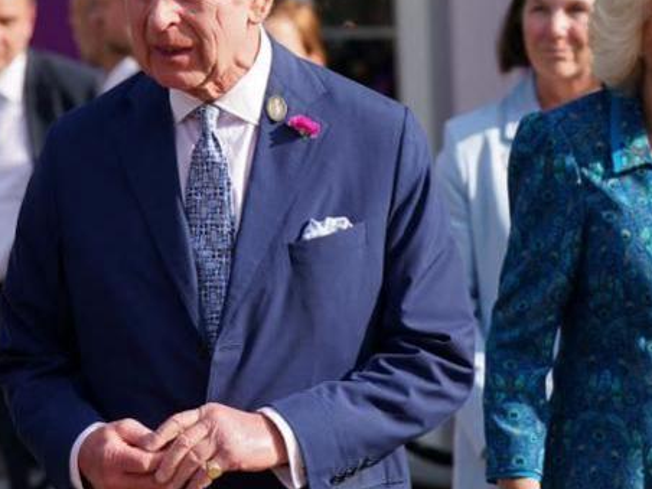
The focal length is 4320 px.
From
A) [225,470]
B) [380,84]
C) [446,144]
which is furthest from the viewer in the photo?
[380,84]

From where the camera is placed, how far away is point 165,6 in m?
6.40

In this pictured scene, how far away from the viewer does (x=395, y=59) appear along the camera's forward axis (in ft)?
66.7

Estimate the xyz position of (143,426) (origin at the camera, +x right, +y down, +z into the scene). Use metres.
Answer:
(-0.27, 0.27, 6.36)

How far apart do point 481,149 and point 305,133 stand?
3718mm

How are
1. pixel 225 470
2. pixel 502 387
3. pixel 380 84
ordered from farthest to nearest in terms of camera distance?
pixel 380 84, pixel 502 387, pixel 225 470

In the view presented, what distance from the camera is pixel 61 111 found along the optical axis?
14041 millimetres

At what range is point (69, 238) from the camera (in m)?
6.64

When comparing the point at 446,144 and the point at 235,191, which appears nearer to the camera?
the point at 235,191

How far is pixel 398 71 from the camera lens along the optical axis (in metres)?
20.3

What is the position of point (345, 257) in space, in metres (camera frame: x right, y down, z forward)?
(0.03, 0.02, 6.51)

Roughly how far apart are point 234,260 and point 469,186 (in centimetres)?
383

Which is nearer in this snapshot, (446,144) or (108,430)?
(108,430)

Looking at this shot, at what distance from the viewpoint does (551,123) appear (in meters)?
7.63

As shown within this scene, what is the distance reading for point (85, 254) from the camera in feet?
21.6

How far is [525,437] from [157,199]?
1113mm

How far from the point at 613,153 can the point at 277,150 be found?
1.04m

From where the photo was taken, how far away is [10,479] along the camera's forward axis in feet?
48.1

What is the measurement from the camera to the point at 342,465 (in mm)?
6377

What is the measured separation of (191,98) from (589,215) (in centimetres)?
101

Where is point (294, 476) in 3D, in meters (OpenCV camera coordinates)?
(-0.05, 0.34, 6.32)

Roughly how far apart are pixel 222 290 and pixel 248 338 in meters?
0.09

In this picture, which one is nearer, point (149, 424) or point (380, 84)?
point (149, 424)
